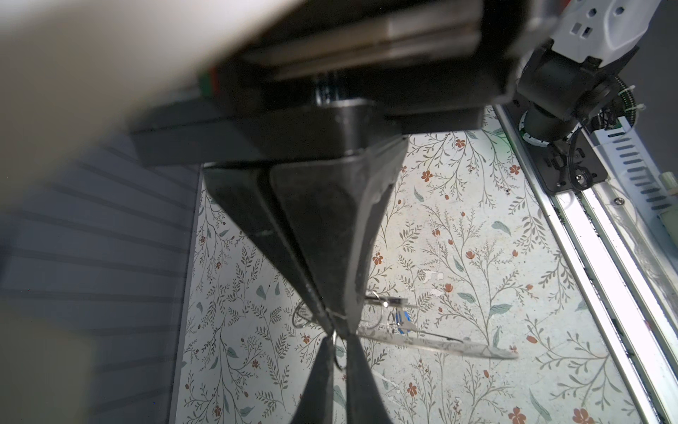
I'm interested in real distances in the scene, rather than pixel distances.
The segment joining the spot at column 487, row 321 and the spot at column 548, row 231 has a length of 6 inches.
The straight-line distance between the spot at column 178, row 397 and the spot at column 140, row 201 is 16 inches.
Measured from the camera, the spot at column 140, row 201 is 21 inches away.
From the lens, the spot at column 609, row 257 is about 12 inches away.
Seen from the camera, the spot at column 487, row 321 lies at a depth of 13 inches.
Comparing how far the spot at column 178, row 397 and the spot at column 614, row 46 are from the camera, the farther is the spot at column 178, row 397.
The z-distance from the camera to the spot at column 590, row 398 is 11 inches.
In this image, the depth of the spot at column 548, row 231 is roughly 13 inches.
